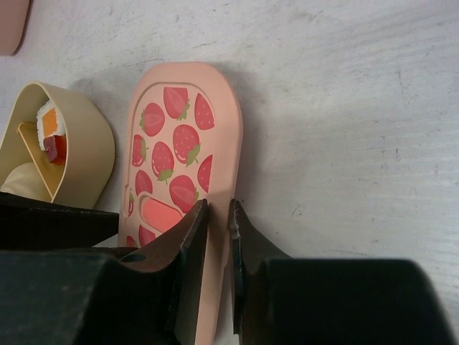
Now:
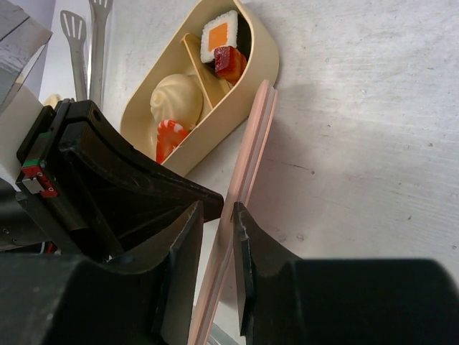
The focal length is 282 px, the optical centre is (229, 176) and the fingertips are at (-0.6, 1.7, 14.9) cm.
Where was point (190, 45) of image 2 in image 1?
[26, 134]
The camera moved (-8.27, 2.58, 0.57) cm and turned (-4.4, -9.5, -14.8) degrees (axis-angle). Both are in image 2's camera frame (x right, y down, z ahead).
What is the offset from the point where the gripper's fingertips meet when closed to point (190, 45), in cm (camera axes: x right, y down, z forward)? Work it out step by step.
In image 1: (26, 134)
Lens distortion: small
With the camera's turn undone = (26, 134) rotated by (4.4, 9.5, 14.8) degrees = (105, 75)
Shift in x = 105 − 190 = -85 px
Pixels from centre = 105 − 229 = -124 px
Depth = (focal length × move right − pixels from centre × move ahead) ÷ shift = (282 × (-8.27) − (-124) × 0.57) ÷ (-85) = (-2332.14 − (-70.68)) ÷ (-85) = -2261.46 ÷ (-85) = 26.6 cm
Right of the camera = (x − centre x) × depth ÷ focal length = (190 − 229) × 26.6 ÷ 282 = -3.7 cm
Down from the camera = (y − centre y) × depth ÷ focal length = (45 − 176) × 26.6 ÷ 282 = -12.4 cm
Offset = (right, down, depth) − fingertips = (-3.7, -12.4, 26.6) − (-0.6, 1.7, 14.9) = (-3.1, -14.1, 11.7) cm
Would closing now pinch that exact spot? no
